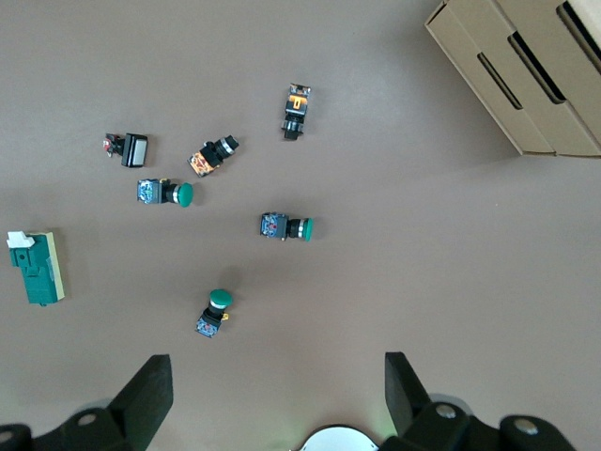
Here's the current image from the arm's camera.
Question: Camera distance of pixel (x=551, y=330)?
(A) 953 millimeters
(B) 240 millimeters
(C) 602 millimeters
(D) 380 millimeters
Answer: C

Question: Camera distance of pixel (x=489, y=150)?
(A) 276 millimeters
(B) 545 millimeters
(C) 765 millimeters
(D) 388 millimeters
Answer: B

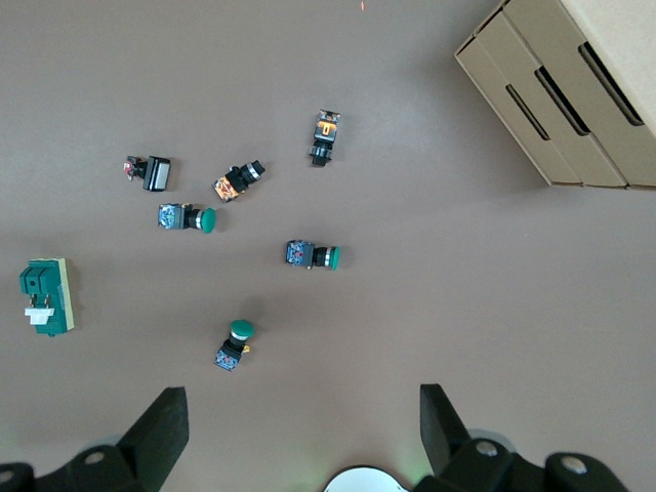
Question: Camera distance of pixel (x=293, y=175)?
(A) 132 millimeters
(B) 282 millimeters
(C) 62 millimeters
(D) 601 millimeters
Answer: D

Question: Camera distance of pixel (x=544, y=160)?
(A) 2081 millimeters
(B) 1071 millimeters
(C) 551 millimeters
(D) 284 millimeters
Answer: C

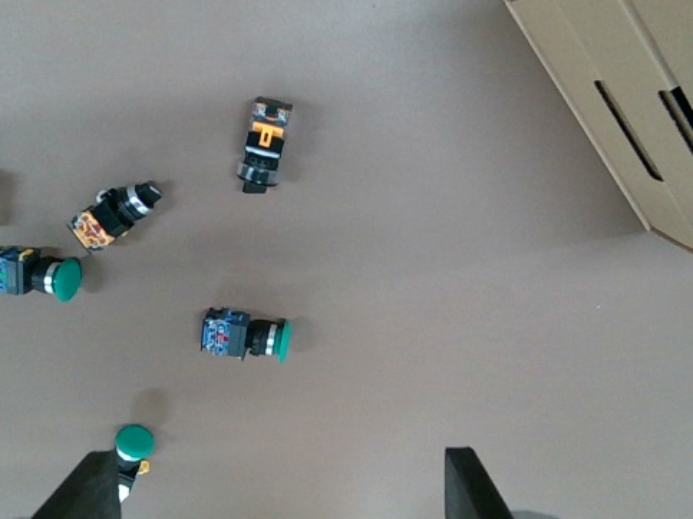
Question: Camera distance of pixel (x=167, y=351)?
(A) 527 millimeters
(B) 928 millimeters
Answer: A

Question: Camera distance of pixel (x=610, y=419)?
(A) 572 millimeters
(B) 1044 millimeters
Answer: A

